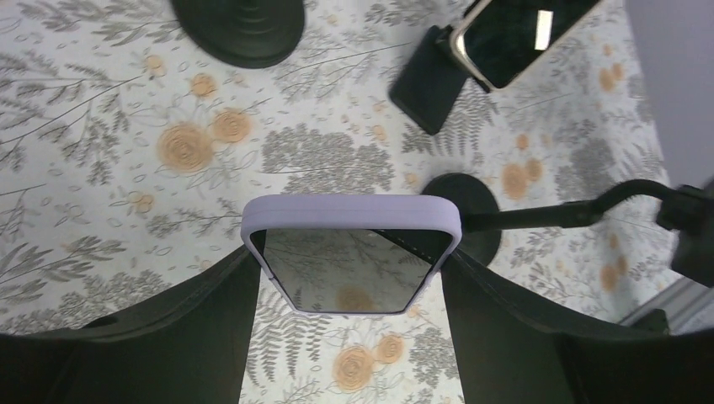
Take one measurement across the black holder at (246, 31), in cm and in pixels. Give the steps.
Physical span ≈ 9.6 cm
Opposite edges: (188, 34), (301, 34)
Span in the image = 301 - 188 = 113 px
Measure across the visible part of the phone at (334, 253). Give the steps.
Physical span ≈ 6.9 cm
Opposite edges: (252, 253), (448, 255)
Span in the image = sqrt((448 - 252)^2 + (255 - 253)^2) = 196 px
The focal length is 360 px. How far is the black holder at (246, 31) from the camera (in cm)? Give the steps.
Distance = focal length * physical span / span in the image = 360 * 9.6 / 113 = 30.6 cm
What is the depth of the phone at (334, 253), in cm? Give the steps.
Distance = focal length * physical span / span in the image = 360 * 6.9 / 196 = 12.7 cm
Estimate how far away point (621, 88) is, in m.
0.578
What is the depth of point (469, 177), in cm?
40.0
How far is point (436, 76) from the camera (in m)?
0.398
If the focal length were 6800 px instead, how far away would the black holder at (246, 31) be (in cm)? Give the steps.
Distance = focal length * physical span / span in the image = 6800 * 9.6 / 113 = 577.7 cm
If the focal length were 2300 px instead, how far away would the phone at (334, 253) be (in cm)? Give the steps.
Distance = focal length * physical span / span in the image = 2300 * 6.9 / 196 = 81.0 cm
